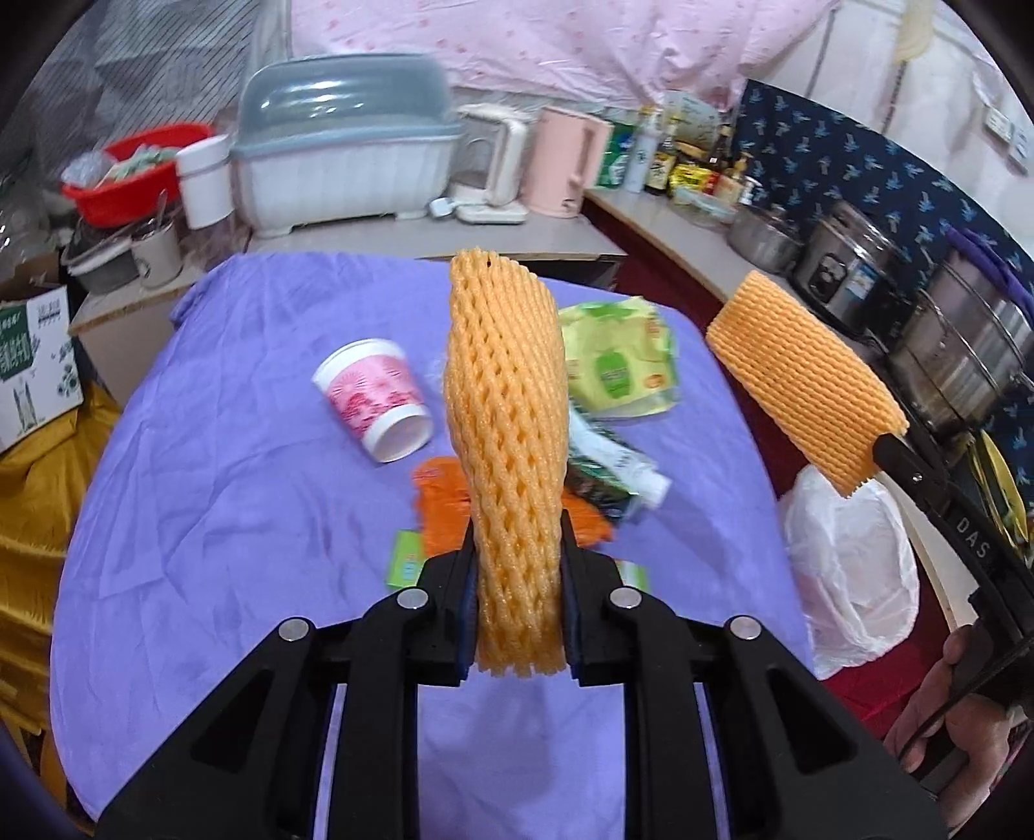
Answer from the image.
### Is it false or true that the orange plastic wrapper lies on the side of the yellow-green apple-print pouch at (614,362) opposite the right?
true

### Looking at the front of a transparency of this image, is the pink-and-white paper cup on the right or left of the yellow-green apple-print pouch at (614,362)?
left

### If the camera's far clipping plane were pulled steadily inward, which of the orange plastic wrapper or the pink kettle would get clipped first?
the pink kettle

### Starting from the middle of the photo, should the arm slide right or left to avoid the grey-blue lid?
right

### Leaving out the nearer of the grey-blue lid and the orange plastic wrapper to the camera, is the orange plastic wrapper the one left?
no

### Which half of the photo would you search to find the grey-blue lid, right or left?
left

